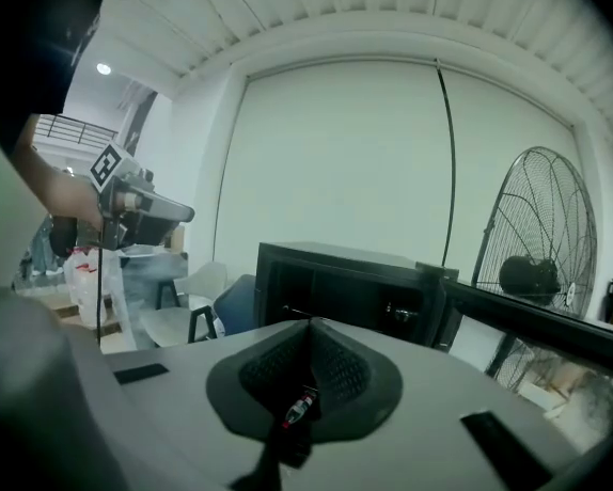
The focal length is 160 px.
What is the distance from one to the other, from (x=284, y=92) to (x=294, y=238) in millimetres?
1228

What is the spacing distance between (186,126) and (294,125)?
1.171 m

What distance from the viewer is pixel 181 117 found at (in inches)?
48.42

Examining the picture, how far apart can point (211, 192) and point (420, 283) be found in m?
1.485

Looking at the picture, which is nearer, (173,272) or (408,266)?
(408,266)

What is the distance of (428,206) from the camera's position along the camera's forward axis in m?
0.778

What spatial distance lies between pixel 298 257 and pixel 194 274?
3.649ft

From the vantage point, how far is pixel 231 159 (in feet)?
4.013

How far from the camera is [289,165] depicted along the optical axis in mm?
1045

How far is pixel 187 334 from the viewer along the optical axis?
2.422 ft

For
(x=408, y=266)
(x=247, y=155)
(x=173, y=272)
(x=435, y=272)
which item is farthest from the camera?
(x=247, y=155)

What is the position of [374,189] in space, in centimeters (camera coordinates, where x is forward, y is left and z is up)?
(87.8, -40.0, 33.1)

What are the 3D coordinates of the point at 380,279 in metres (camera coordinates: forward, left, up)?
(0.263, -0.129, -0.059)

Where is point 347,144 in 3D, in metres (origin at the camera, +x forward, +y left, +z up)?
(0.906, -0.260, 0.643)

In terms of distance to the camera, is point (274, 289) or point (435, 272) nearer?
point (435, 272)

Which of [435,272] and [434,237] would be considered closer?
[435,272]

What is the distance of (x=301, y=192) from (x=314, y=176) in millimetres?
134

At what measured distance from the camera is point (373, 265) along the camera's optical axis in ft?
0.882

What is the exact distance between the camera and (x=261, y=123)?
1108 millimetres

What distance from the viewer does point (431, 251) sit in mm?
790

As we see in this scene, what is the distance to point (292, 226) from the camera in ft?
3.500

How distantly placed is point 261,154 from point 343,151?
62.7cm

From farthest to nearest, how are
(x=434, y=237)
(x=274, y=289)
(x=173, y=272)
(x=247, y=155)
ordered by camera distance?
1. (x=247, y=155)
2. (x=173, y=272)
3. (x=434, y=237)
4. (x=274, y=289)
